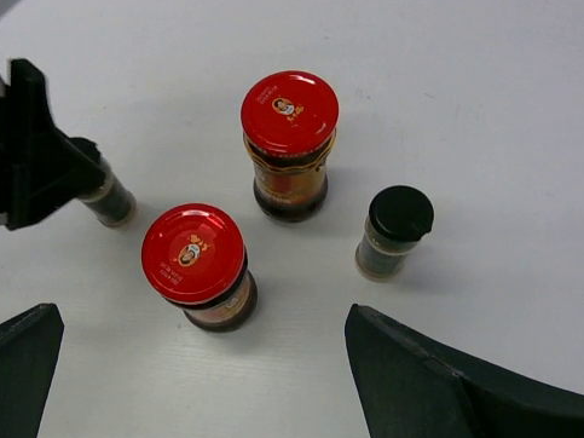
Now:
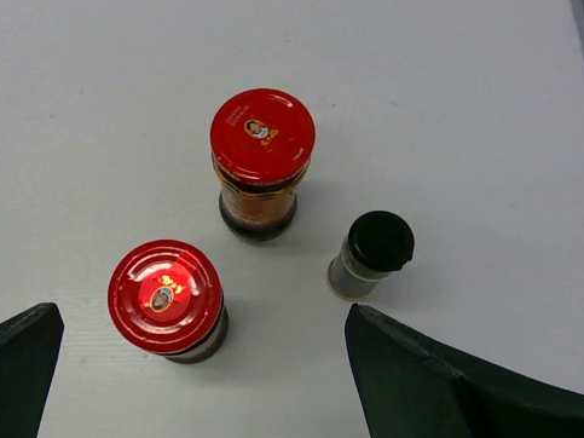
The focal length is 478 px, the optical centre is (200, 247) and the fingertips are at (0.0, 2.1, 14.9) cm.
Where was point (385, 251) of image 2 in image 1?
[405, 222]
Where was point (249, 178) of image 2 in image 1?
[276, 151]
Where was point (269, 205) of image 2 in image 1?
[296, 181]
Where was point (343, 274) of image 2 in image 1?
[368, 251]
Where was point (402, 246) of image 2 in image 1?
[421, 217]
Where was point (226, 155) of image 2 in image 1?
[255, 130]
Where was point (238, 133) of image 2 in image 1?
[267, 110]
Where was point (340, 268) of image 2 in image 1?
[365, 246]
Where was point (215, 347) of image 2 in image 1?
[243, 317]
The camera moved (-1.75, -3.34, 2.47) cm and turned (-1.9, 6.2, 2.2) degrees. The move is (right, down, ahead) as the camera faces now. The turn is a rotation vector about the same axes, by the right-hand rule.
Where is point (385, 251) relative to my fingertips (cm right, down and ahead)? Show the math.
Match in image 1: (405, 222)
Lens distortion: small
Without the rotation = (405, 222) rotated by (1.9, -6.2, -2.2) degrees = (345, 201)
Shift in y = 201 - 251 = -50 px
Pixels from centre = 201 - 247 = -46 px
Depth = (focal length * move down - pixels from centre * move ahead) / shift = (478 * (-3.34) - (-46) * 2.47) / (-50) = (-1596.52 - (-113.62)) / (-50) = -1482.9 / (-50) = 29.7 cm
Right of the camera = (x - centre x) * depth / focal length = (385 - 200) * 29.7 / 478 = 11.5 cm
Down from the camera = (y - centre y) * depth / focal length = (251 - 247) * 29.7 / 478 = 0.2 cm
Offset = (right, down, depth) - fingertips = (11.5, 0.2, 29.7) - (0.0, 2.1, 14.9) = (11.5, -1.9, 14.8) cm
Between the fingers? no
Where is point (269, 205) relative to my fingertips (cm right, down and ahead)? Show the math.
Match in image 1: (296, 181)
Lens distortion: small
Without the rotation = (296, 181) rotated by (1.9, -6.2, -2.2) degrees = (241, 163)
Shift in y = 163 - 205 = -42 px
Pixels from centre = 163 - 247 = -84 px
Depth = (focal length * move down - pixels from centre * move ahead) / shift = (478 * (-3.34) - (-84) * 2.47) / (-42) = (-1596.52 - (-207.48)) / (-42) = -1389.04 / (-42) = 33.1 cm
Right of the camera = (x - centre x) * depth / focal length = (269 - 200) * 33.1 / 478 = 4.8 cm
Down from the camera = (y - centre y) * depth / focal length = (205 - 247) * 33.1 / 478 = -2.9 cm
Offset = (right, down, depth) - fingertips = (4.8, -2.9, 33.1) - (0.0, 2.1, 14.9) = (4.8, -5.0, 18.2) cm
Between the fingers? no
